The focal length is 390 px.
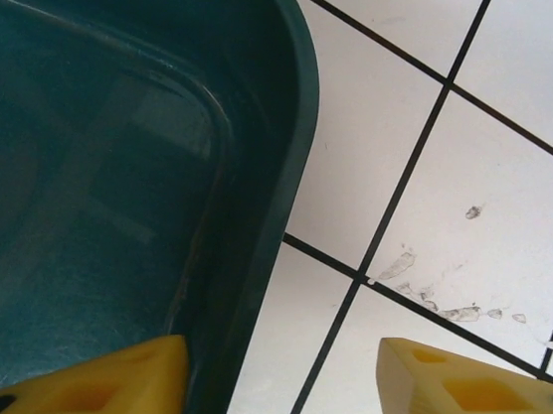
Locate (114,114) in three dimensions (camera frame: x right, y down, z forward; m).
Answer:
(-0.057, -0.033, 0.139)

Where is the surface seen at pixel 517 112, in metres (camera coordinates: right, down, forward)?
(0.117, -0.046, 0.190)

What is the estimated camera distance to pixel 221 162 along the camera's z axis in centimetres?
13.9

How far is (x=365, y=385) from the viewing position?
0.161 m

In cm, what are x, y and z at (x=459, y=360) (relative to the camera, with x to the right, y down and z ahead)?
(3.6, 3.0, 7.7)

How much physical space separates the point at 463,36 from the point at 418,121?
0.051 metres

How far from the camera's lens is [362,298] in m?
0.165

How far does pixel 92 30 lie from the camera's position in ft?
0.455

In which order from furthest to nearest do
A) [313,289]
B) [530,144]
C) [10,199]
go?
[530,144], [313,289], [10,199]

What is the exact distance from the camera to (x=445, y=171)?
17.9cm

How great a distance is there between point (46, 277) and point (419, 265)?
0.144 m

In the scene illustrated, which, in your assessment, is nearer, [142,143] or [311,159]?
[142,143]

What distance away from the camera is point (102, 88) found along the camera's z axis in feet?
0.455

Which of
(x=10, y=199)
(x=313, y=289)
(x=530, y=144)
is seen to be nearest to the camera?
(x=10, y=199)

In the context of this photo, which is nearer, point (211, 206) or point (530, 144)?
point (211, 206)

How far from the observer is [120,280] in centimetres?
13.0

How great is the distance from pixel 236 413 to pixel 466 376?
0.347ft

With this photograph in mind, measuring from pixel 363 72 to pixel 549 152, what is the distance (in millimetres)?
102

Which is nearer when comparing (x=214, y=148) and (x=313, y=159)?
(x=214, y=148)

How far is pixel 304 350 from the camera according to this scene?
0.518 ft

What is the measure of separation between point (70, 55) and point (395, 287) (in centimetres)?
15.5

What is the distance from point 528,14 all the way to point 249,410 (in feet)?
0.747

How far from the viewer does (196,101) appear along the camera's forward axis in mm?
141
